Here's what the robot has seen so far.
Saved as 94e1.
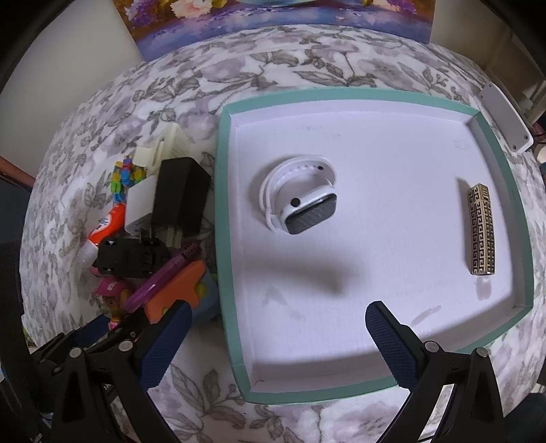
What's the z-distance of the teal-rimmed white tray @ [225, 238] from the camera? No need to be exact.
That's 13 cm.
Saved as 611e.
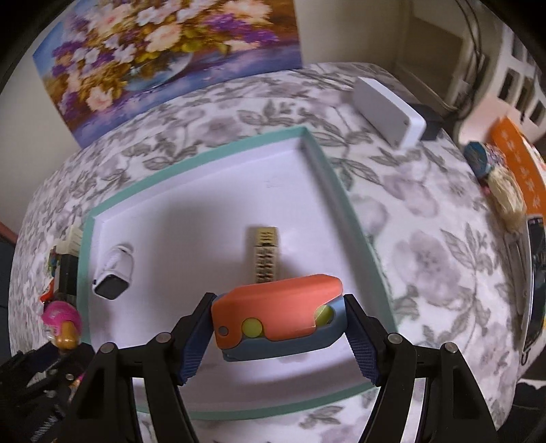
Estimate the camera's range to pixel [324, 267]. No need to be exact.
It's roughly 16 cm from the lens.
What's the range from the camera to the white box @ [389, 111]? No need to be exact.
About 18 cm.
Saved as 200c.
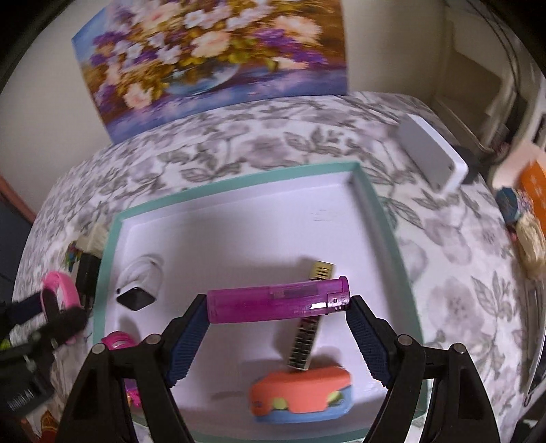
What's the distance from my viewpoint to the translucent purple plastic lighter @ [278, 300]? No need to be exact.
Estimated at 11 cm.
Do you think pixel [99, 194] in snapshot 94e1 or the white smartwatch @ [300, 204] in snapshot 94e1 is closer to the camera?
The white smartwatch @ [300, 204] in snapshot 94e1 is in front.
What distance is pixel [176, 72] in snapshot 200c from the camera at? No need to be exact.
About 28 cm.
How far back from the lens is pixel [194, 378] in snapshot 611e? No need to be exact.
Estimated at 14 cm.
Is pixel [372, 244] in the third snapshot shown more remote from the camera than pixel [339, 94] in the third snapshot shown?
no
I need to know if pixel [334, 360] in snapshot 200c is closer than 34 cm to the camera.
yes
